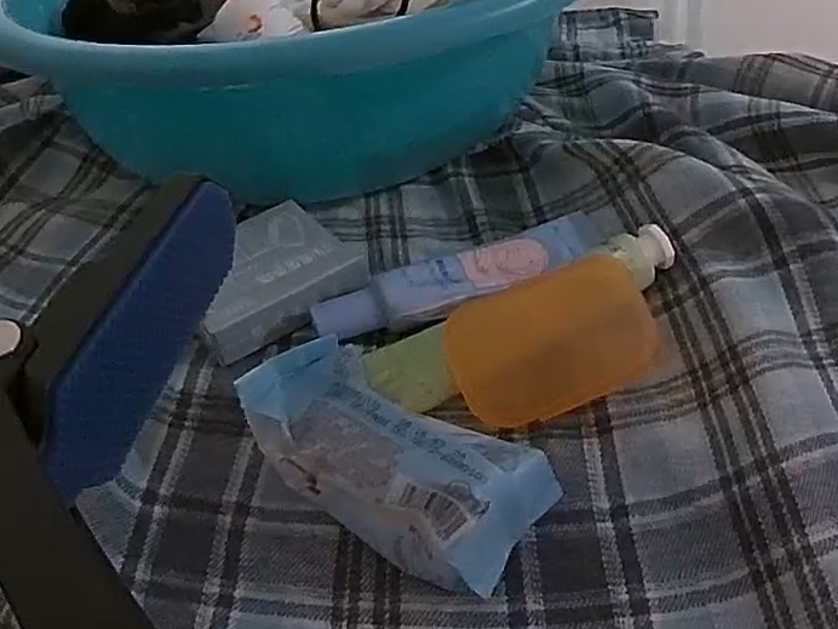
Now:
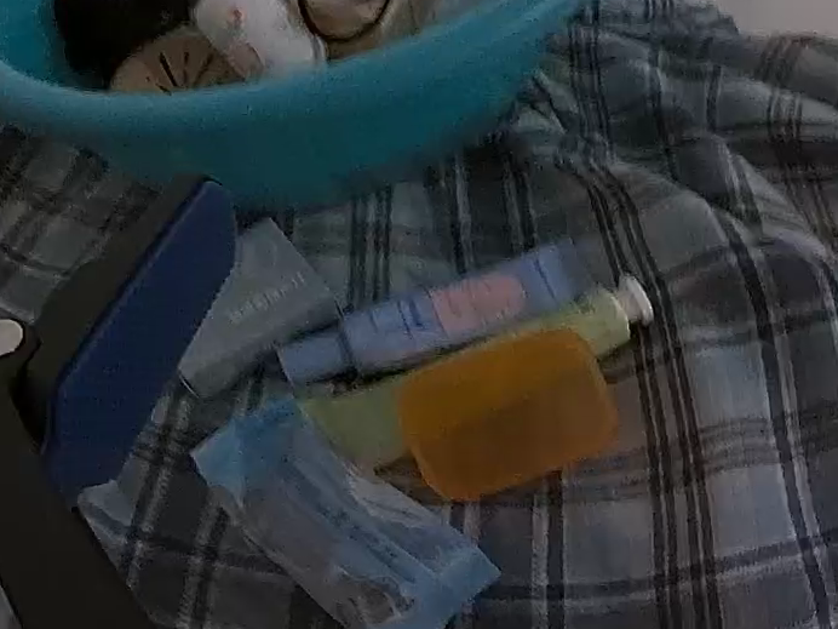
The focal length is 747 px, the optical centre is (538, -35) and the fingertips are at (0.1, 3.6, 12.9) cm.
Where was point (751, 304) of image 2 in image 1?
[764, 241]
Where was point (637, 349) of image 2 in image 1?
[662, 290]
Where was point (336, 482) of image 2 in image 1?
[388, 405]
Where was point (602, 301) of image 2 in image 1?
[628, 242]
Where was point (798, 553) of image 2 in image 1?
out of view
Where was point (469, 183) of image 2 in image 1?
[477, 179]
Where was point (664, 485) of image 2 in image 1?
[710, 398]
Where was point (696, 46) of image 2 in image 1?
[675, 70]
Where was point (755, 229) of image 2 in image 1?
[756, 183]
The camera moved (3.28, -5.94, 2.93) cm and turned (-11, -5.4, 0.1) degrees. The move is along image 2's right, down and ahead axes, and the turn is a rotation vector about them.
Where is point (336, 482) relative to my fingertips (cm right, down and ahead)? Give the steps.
Match in image 1: (388, 405)
Lens distortion: too large to triangulate
Estimated depth ≈ 15.8 cm
Right of the camera ≈ -5.4 cm
Down from the camera ≈ 13.7 cm
Offset = (right, down, depth) − fingertips = (-5.4, 13.7, 15.8) − (0.1, 3.6, 12.9) = (-5.5, 10.1, 2.9) cm
Between the fingers? no
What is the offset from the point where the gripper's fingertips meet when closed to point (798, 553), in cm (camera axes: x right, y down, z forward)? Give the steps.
Match in image 1: out of view, so can't triangulate
Estimated depth ≈ 14.5 cm
Right of the camera ≈ 7.0 cm
Down from the camera ≈ 15.8 cm
Offset = (right, down, depth) − fingertips = (7.0, 15.8, 14.5) − (0.1, 3.6, 12.9) = (6.9, 12.2, 1.6) cm
Between the fingers? no
